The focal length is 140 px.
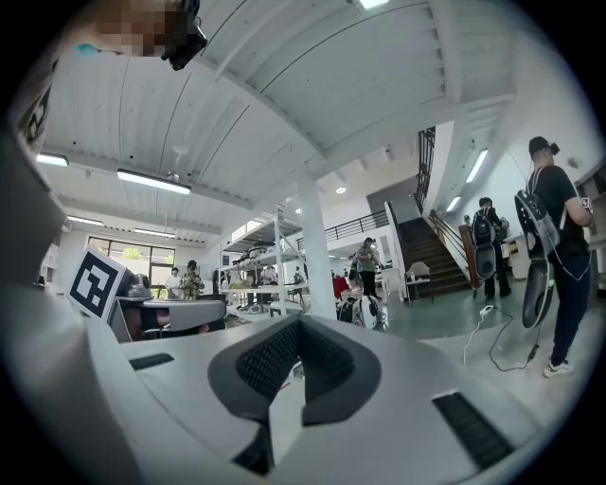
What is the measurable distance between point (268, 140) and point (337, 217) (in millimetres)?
6120

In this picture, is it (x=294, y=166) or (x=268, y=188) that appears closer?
(x=294, y=166)

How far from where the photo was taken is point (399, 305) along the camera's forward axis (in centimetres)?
217.4

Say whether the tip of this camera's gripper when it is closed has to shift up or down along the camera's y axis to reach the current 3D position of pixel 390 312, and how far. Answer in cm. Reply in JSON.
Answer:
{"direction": "down", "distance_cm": 110.1}

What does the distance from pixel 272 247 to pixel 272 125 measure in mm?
1416

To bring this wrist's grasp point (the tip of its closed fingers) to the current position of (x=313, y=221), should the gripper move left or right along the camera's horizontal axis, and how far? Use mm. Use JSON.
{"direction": "right", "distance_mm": 169}

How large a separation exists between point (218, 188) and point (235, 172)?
52.0 cm

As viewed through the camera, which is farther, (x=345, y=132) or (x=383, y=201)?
(x=383, y=201)

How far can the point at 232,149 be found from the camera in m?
1.560

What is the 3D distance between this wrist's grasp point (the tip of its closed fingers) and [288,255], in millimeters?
1667

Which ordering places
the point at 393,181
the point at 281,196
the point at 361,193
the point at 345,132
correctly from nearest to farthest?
the point at 345,132 → the point at 281,196 → the point at 393,181 → the point at 361,193

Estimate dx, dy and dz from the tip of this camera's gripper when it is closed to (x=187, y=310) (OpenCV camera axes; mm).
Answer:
(-121, 25, 21)

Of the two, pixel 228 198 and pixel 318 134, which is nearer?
pixel 318 134

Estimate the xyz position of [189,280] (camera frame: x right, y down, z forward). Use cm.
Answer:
(-208.5, 73.4, 223.2)

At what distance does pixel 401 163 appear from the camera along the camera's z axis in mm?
5336

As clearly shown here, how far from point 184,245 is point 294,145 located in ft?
16.535

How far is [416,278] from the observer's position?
2.113 m

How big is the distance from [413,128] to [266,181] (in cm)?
225.0

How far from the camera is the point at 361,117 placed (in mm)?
1300

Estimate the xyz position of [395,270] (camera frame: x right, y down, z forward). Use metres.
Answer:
(1.891, 0.578, 2.542)

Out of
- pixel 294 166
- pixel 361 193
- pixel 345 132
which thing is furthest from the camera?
pixel 361 193

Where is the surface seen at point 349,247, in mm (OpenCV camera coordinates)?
(2409, 298, 6858)

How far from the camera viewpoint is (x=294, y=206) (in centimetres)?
623.6

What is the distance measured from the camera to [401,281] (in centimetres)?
238.6

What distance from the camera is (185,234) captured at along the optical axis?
3.918 metres

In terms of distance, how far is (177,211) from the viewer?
2617 mm

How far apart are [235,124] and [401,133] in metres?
1.916
